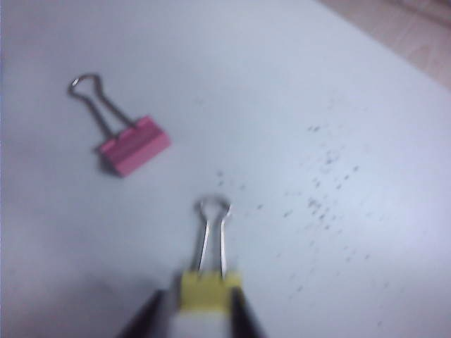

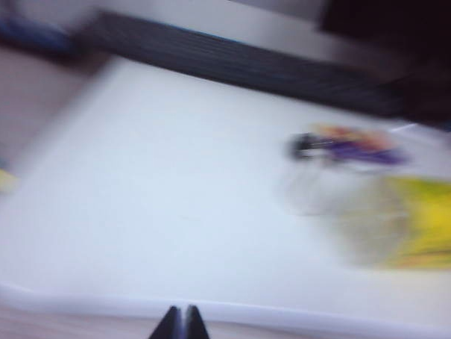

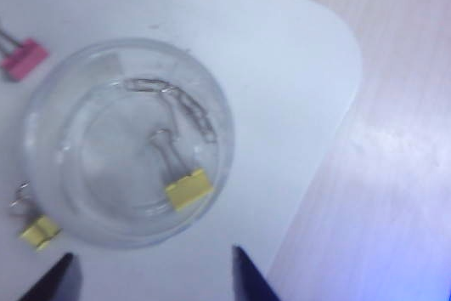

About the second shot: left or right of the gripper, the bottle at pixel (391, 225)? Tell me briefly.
Right, that's it.
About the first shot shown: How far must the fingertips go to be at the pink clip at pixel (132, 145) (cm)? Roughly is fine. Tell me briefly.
Approximately 7 centimetres.
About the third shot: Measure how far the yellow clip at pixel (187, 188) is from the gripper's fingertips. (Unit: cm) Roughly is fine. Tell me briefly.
About 14 centimetres.
